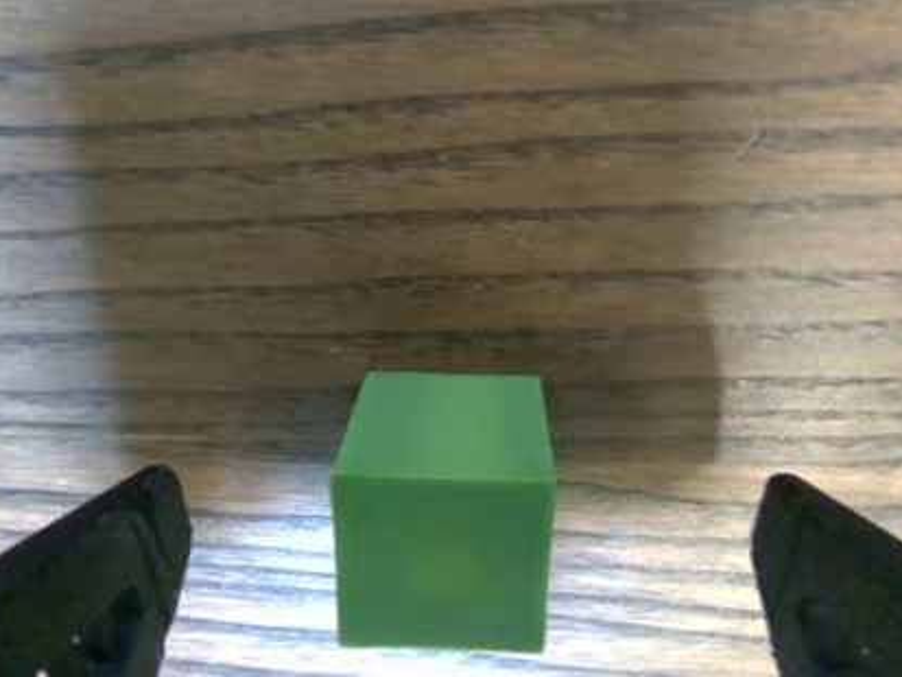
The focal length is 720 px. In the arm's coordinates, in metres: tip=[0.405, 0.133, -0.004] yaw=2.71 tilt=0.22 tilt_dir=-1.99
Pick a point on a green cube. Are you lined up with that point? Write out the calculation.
Green cube: at (442, 470)
Spot straight below the gripper: (468, 511)
Offset right in the image ~ -0.004 m
Offset up in the image ~ 0.013 m
Image right, in the arm's axes = (cos(yaw), sin(yaw)) = (cos(2.71), sin(2.71)) = (-0.908, 0.418)
Image up, in the arm's axes = (-sin(yaw), cos(yaw)) = (-0.418, -0.908)
Move = offset right * image right + offset up * image up = -0.004 * (-0.908, 0.418) + 0.013 * (-0.418, -0.908) = (-0.002, -0.013) m
New position = tip + move = (0.405, 0.133) + (-0.002, -0.013) = (0.403, 0.120) m
Distance to move = sqrt((-0.002)**2 + (-0.013)**2) = 0.013 m
Lined up (within 0.02 m)? 0.013 < 0.02, so yes
